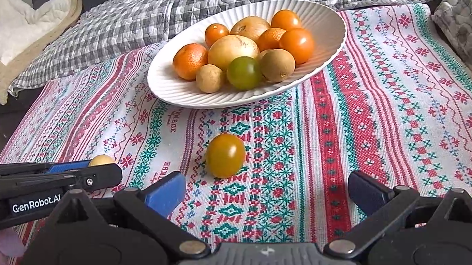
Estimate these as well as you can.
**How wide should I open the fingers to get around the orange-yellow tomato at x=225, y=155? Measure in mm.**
29 mm.

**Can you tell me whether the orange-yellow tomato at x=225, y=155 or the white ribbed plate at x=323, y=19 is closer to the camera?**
The orange-yellow tomato.

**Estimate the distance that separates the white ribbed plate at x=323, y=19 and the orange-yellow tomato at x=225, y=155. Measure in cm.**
18.1 cm.

